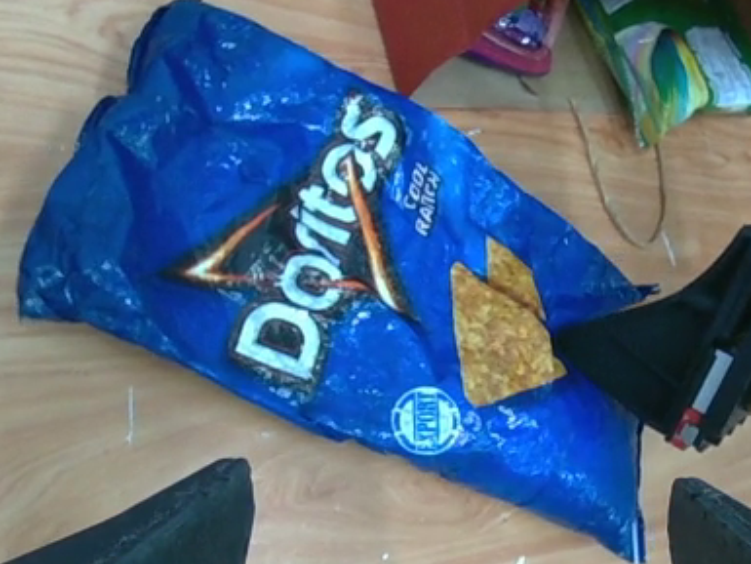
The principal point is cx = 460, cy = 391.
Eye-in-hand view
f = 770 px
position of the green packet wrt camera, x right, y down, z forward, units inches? [5.3, -8.4, 18.5]
